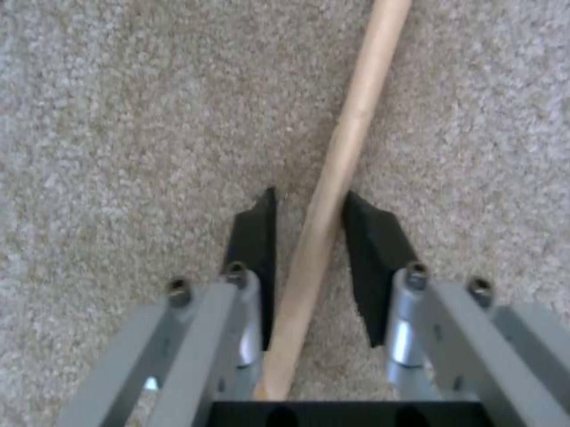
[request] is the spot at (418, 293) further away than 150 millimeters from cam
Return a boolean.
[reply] false
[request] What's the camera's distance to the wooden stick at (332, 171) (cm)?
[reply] approximately 13.4 centimeters
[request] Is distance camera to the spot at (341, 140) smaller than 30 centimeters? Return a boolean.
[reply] true
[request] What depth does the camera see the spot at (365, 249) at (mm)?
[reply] approximately 100 millimeters
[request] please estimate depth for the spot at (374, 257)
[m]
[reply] approximately 0.093 meters
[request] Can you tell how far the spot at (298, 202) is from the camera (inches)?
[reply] approximately 5.8 inches
